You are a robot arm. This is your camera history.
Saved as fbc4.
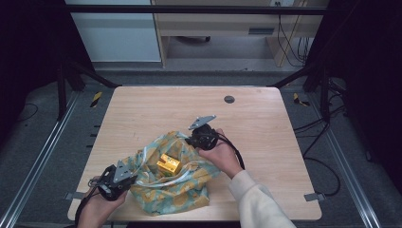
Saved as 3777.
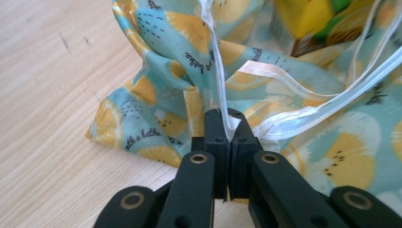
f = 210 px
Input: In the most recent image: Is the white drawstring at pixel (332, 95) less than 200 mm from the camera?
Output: yes
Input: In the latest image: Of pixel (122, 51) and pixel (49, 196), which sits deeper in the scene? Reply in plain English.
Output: Farther: pixel (122, 51)
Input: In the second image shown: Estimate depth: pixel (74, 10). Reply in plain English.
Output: The depth is 235 mm.
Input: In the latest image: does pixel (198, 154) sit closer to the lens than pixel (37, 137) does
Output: yes
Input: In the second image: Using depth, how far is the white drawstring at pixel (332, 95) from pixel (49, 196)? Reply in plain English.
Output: They're about 210 mm apart.
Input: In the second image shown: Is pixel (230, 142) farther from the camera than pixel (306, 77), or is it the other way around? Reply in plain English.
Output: Pixel (306, 77), by depth.
